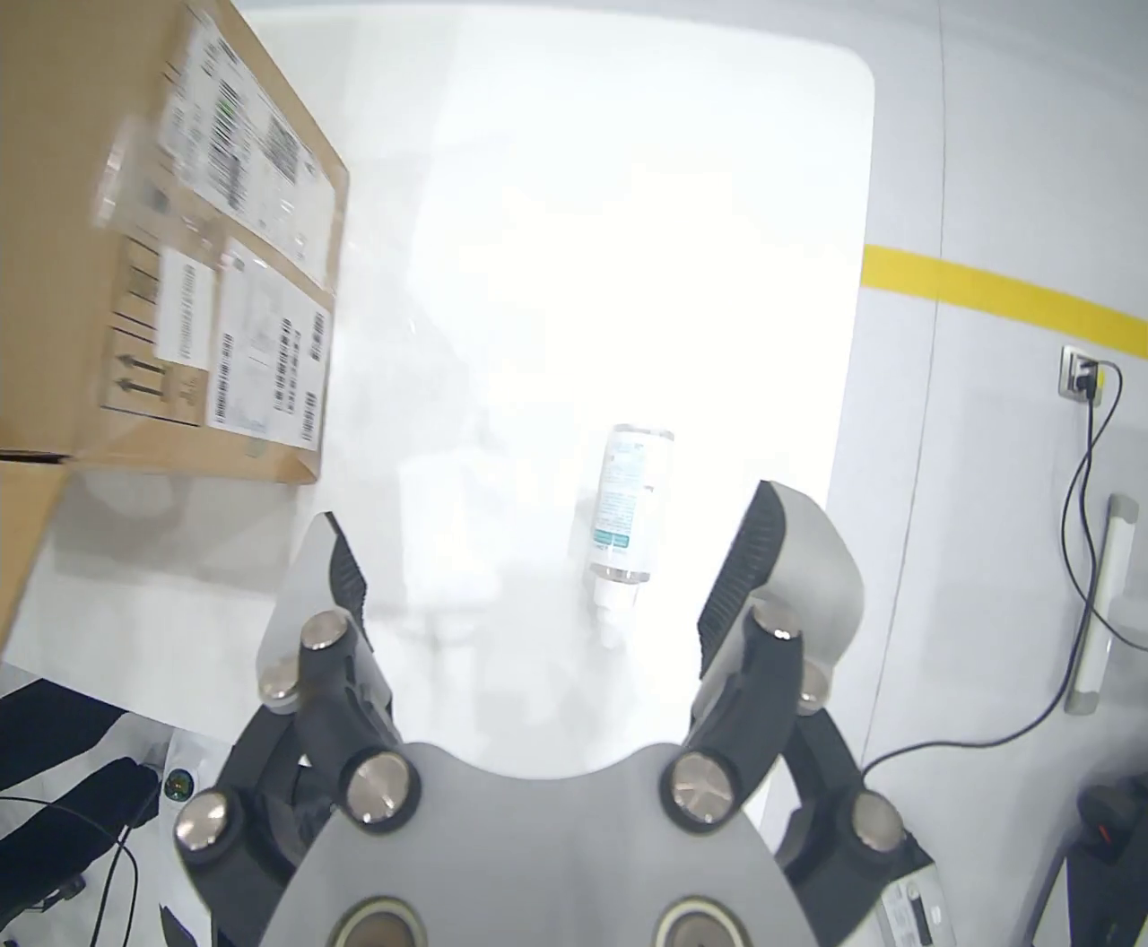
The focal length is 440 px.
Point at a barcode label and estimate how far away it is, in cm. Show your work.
Position in the image: (308, 399)
Endpoints: (307, 439), (311, 392)
Apparent size = √((311 - 307)² + (439 - 392)²) = 47 px
Real size ≈ 3.4 cm
Depth = focal length · real size / apparent size = 440 · 3.4 / 47 = 31.8 cm
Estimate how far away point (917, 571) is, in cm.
83.9
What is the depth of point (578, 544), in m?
0.310
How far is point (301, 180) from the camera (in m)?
0.262
